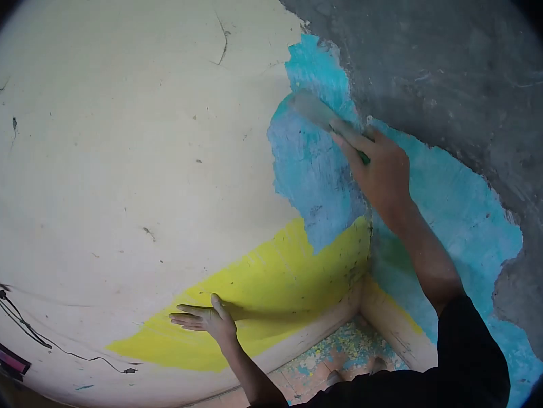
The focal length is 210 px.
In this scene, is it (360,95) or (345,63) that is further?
(360,95)

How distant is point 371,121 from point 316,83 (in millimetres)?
144

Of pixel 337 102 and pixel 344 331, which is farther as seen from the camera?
pixel 344 331

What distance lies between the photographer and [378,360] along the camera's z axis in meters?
1.045

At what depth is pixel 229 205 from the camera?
1.079 feet

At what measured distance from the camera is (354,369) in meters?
1.050

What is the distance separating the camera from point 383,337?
113.0 cm

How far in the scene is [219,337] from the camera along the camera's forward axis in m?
0.407

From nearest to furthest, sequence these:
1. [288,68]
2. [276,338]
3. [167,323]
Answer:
1. [288,68]
2. [167,323]
3. [276,338]

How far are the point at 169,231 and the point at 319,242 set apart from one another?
35.6cm

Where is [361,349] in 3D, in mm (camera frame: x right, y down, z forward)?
(663, 1050, 1146)

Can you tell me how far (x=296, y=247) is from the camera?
1.570 ft

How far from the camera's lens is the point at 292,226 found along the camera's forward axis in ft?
1.418

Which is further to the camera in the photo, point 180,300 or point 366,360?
point 366,360

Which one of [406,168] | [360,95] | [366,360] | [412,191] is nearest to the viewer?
[406,168]

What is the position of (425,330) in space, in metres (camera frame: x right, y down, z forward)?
(0.636, 0.510, 0.560)

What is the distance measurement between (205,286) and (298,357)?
131.4cm

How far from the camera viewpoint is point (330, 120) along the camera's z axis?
26.8cm

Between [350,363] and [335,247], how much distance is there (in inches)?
47.52

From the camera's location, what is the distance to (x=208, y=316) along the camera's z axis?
0.427m

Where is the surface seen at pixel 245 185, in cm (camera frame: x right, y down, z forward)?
(-4.0, -2.9, 32.7)

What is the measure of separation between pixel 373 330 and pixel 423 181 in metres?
1.456

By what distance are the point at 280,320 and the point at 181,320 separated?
1.301ft
